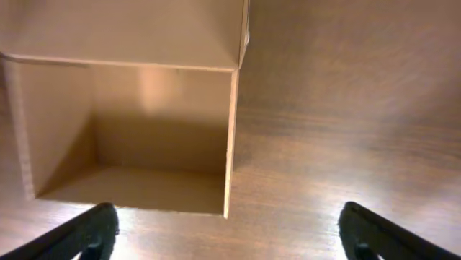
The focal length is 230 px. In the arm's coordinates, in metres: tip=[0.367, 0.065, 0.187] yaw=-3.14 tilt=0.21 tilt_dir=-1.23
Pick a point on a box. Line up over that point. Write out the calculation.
Box: pixel (90, 138)
Spot straight below the gripper: (242, 116)
Gap right in the image ≈ -0.195 m
Gap up in the image ≈ -0.033 m
Image right, in the arm's axes = (cos(yaw), sin(yaw)) = (cos(-3.14), sin(-3.14)) = (-1.000, -0.002)
Image up, in the arm's axes = (-sin(yaw), cos(yaw)) = (0.002, -1.000)
Move = gap right × image right + gap up × image up = -0.195 × (-1.000, -0.002) + (-0.033) × (0.002, -1.000) = (0.195, 0.033) m
New position = tip + move = (0.367, 0.065) + (0.195, 0.033) = (0.562, 0.098) m
Length of the move = √(0.195² + 0.033²) = 0.198 m
Lined up already (within 0.02 m)? 0.198 ≥ 0.02, so no
